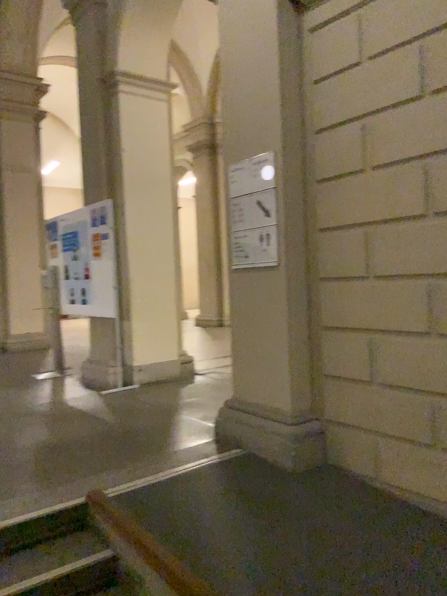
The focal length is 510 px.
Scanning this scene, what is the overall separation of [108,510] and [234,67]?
2.65 meters

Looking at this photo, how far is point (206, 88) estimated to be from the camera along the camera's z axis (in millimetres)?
3255

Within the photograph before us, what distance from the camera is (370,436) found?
8.99ft

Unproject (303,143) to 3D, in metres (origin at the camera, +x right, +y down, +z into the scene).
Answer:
(0.47, -0.92, 2.98)

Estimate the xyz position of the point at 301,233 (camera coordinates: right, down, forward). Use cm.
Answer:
(46, -38, 299)

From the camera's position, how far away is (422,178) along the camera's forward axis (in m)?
2.46

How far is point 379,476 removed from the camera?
8.83ft

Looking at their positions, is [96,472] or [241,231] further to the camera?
[241,231]

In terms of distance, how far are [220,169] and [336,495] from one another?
206 cm

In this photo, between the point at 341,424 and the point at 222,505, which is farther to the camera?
the point at 341,424

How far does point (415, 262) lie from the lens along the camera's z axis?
2519 mm

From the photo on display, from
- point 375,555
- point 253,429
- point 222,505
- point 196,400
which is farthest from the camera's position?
point 196,400

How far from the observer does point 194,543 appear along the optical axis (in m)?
2.16

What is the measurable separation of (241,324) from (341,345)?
2.11 ft

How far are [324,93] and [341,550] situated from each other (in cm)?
233

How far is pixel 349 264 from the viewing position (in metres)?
2.79

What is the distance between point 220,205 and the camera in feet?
11.5

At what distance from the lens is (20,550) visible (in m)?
2.30

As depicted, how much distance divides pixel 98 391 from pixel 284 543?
10.3ft

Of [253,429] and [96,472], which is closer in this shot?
[96,472]

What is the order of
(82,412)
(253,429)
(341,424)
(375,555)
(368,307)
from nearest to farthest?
(375,555) < (368,307) < (341,424) < (253,429) < (82,412)

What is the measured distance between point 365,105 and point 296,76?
0.57 m

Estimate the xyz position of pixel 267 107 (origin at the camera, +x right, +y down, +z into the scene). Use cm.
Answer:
(27, -114, 302)
